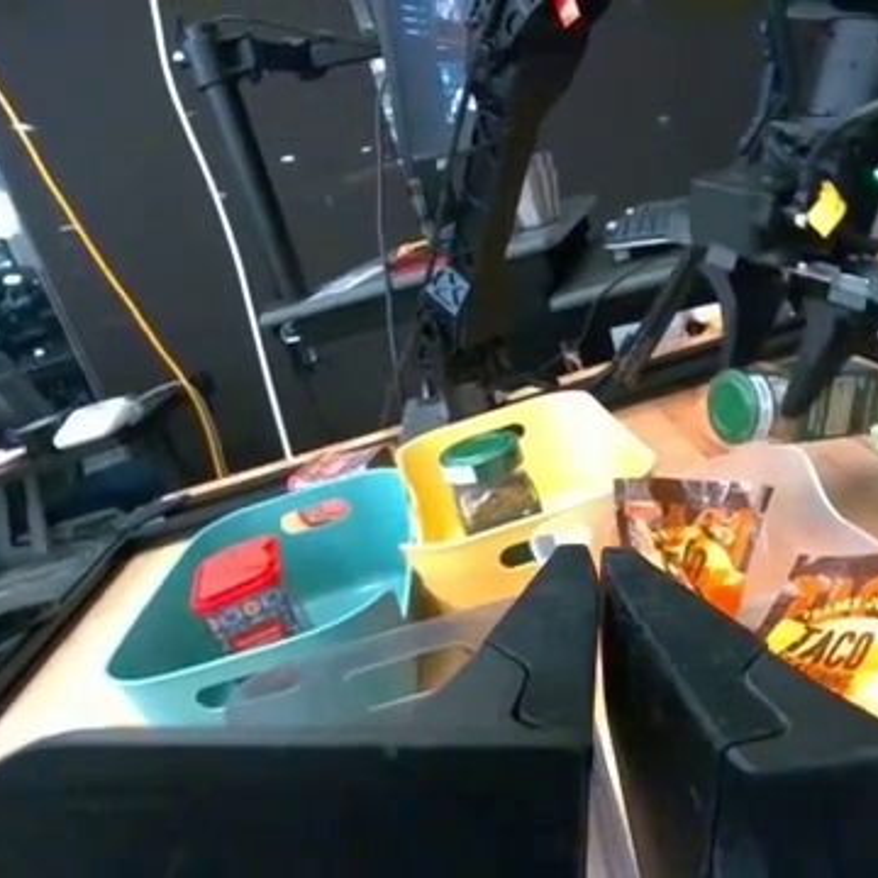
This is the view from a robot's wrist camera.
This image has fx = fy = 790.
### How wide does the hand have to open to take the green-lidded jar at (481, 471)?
38 millimeters.

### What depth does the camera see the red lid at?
420 millimeters.

